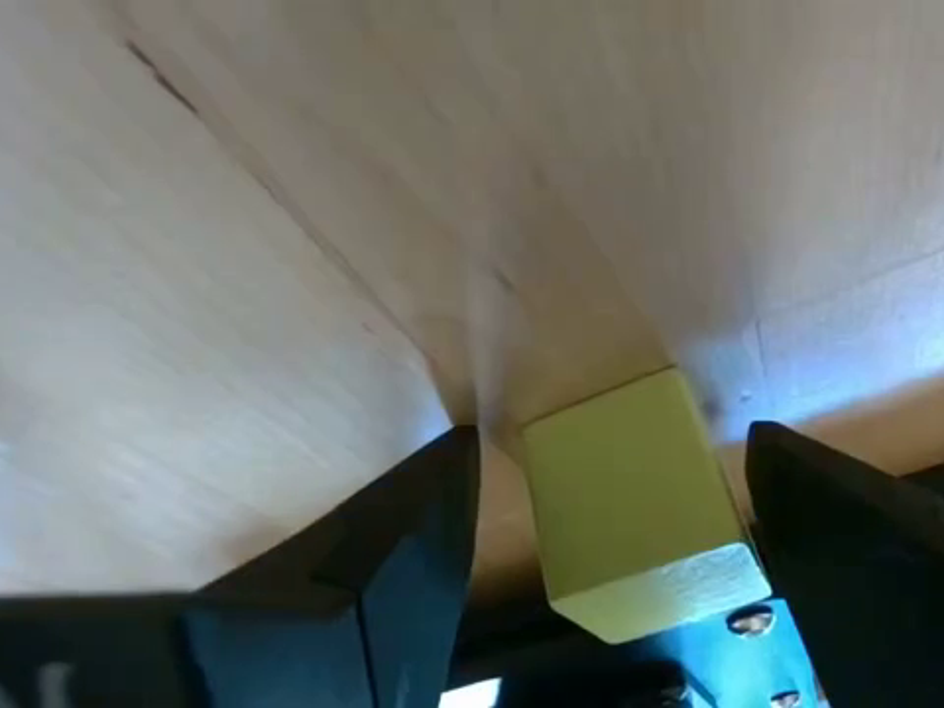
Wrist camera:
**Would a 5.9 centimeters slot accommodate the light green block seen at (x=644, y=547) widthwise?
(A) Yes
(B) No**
A

